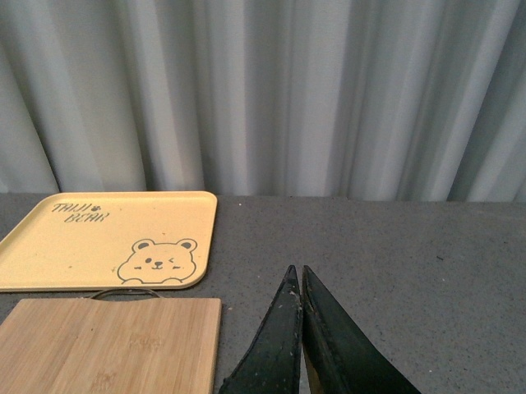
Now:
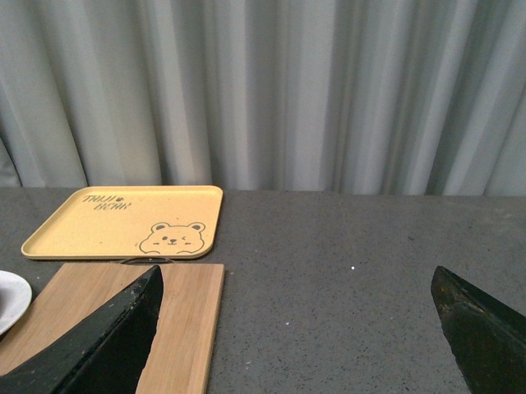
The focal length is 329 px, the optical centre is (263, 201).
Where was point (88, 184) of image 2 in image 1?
[59, 189]
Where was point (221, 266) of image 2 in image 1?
[217, 301]
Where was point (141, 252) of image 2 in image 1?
[120, 280]
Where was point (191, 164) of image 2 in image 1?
[180, 167]
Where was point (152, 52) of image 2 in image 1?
[130, 33]
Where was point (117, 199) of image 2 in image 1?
[93, 208]
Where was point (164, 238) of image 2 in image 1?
[148, 260]
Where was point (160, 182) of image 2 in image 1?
[144, 187]
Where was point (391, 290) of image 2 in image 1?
[426, 331]
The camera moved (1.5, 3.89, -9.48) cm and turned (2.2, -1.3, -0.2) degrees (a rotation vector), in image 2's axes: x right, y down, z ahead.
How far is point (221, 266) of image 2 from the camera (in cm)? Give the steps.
In image 1: (217, 301)
Lens distortion: small
Without the rotation = (217, 301) rotated by (-2.2, 1.3, 0.2) degrees = (224, 315)
Disparity in y = 315 − 266 = 49 px
Pixels from centre = 315 − 201 = 114 px
Depth = (focal length × move down − pixels from centre × move ahead) / disparity = (329 × 3.89 − 114 × (-9.48)) / 49 = (1279.81 − (-1080.72)) / 49 = 2360.53 / 49 = 48.2 cm
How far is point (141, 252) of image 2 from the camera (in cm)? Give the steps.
In image 1: (120, 280)
Lens distortion: small
Without the rotation = (120, 280) rotated by (-2.2, 1.3, 0.2) degrees = (127, 292)
Disparity in y = 292 − 252 = 40 px
Pixels from centre = 292 − 201 = 91 px
Depth = (focal length × move down − pixels from centre × move ahead) / disparity = (329 × 3.89 − 91 × (-9.48)) / 40 = (1279.81 − (-862.68)) / 40 = 2142.49 / 40 = 53.6 cm
